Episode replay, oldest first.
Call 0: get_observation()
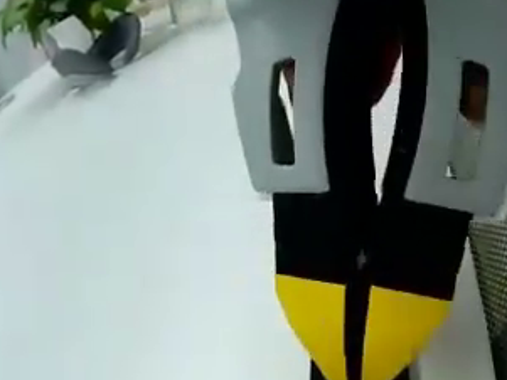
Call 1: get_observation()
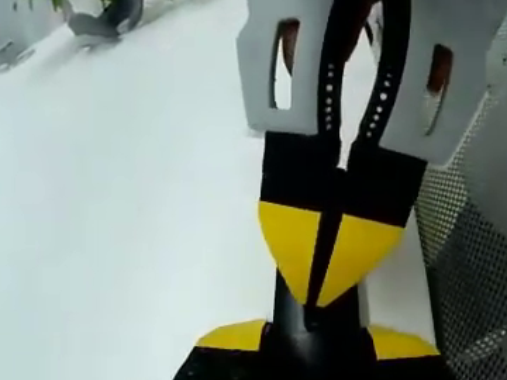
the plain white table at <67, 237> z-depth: 19.0 cm
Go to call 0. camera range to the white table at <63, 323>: 19.0 cm
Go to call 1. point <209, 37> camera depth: 40.3 cm
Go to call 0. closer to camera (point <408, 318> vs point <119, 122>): point <408, 318>
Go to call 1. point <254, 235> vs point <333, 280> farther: point <254, 235>
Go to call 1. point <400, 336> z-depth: 8.7 cm
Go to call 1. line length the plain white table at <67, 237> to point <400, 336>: 21.8 cm
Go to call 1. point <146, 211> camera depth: 19.5 cm
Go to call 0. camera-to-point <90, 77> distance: 51.0 cm
